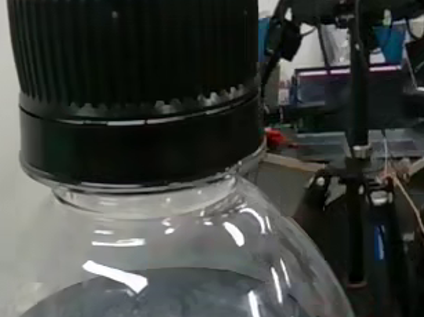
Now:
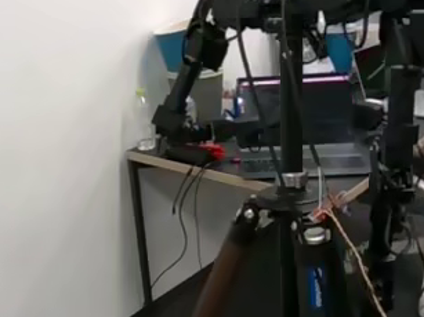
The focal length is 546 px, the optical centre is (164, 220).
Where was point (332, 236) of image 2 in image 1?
[393, 199]
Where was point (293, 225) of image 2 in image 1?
[360, 189]
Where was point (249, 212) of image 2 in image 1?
[320, 180]
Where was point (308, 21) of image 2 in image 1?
[375, 18]
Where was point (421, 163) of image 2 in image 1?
out of view
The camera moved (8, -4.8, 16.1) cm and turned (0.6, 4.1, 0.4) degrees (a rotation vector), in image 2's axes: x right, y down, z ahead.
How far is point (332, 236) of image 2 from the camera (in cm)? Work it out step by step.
Match in image 1: (393, 199)
Lens distortion: small
Corrected for the turn = (393, 199) rotated by (-0.6, -4.1, -0.4) degrees = (348, 204)
Disparity in y = 204 − 236 = -32 px
Pixels from centre = 204 − 220 = -16 px
Depth = (focal length × move down − pixels from centre × move ahead) ÷ disparity = (546 × (-4.8) − (-16) × 16.1) ÷ (-32) = (-2620.8 − (-257.6)) ÷ (-32) = -2363.2 ÷ (-32) = 73.8 cm
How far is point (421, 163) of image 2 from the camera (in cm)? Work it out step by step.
Match in image 1: out of view, so can't triangulate
Estimated depth ≈ 215.1 cm
